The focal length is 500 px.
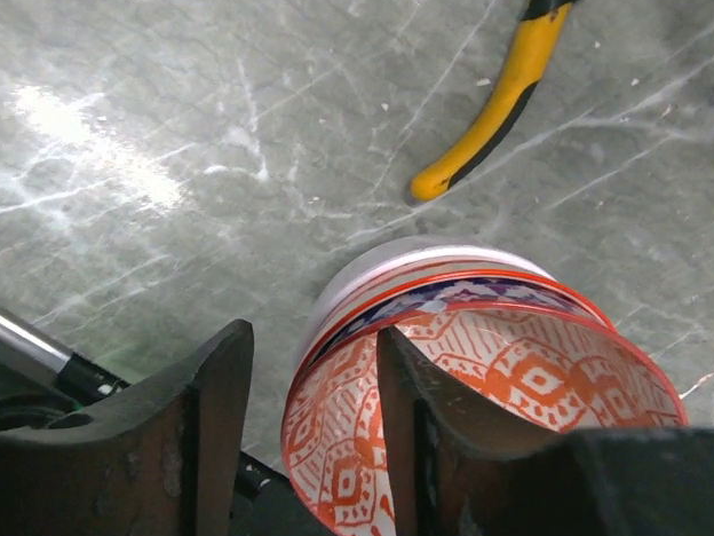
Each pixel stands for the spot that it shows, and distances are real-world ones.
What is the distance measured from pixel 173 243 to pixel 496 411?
16.0 centimetres

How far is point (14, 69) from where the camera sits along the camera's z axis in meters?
0.171

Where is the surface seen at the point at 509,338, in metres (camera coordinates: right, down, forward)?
(0.054, 0.025, 0.177)

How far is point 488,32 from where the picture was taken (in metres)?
0.187

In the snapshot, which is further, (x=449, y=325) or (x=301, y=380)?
(x=449, y=325)

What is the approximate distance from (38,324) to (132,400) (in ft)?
0.532

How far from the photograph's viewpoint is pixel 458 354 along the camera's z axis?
18.4cm

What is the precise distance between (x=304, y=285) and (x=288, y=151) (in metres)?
0.059

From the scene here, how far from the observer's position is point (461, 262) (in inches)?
5.95

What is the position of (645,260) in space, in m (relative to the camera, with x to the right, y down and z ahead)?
(0.134, -0.003, 0.235)

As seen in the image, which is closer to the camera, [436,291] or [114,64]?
[436,291]

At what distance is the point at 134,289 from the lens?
209 millimetres

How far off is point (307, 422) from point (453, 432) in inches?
3.87

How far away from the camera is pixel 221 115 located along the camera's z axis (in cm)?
18.6

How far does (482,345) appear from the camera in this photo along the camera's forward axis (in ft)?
0.595

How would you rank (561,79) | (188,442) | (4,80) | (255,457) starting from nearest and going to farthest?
(188,442)
(4,80)
(561,79)
(255,457)

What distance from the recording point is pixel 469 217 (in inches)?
8.49

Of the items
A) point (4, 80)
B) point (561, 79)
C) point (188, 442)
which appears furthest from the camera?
point (561, 79)

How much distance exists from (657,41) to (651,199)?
0.065 m

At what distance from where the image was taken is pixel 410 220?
213mm

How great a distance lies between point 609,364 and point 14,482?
155mm

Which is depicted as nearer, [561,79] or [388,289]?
[388,289]

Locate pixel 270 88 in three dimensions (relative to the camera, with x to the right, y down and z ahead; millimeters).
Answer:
(-33, -67, 185)
